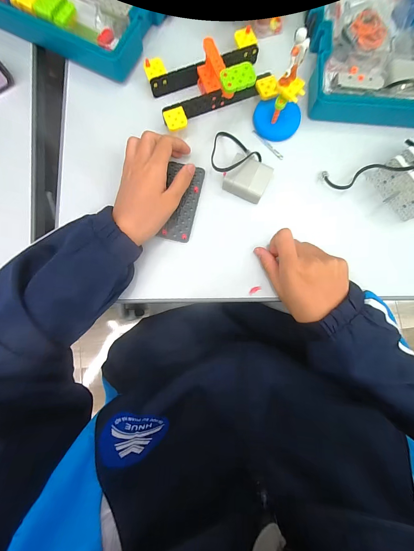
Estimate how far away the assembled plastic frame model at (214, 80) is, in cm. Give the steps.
Edges: (152, 95), (258, 52)
True size ≈ 14.3 cm
Size in the image = √((258 − 152)² + (95 − 52)²) = 114 px
Focal length ≈ 240 px
Depth = focal length × true size / size in the image = 240 × 14.3 / 114 = 30.1 cm
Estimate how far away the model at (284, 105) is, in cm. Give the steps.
Edges: (307, 30), (256, 133)
True size ≈ 13.3 cm
Size in the image = √((307 − 256)² + (133 − 30)²) = 115 px
Depth = focal length × true size / size in the image = 240 × 13.3 / 115 = 27.8 cm
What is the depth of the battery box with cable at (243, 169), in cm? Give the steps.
Edges: (211, 153), (269, 182)
True size ≈ 8.2 cm
Size in the image = √((269 − 211)² + (182 − 153)²) = 65 px
Depth = focal length × true size / size in the image = 240 × 8.2 / 65 = 30.3 cm
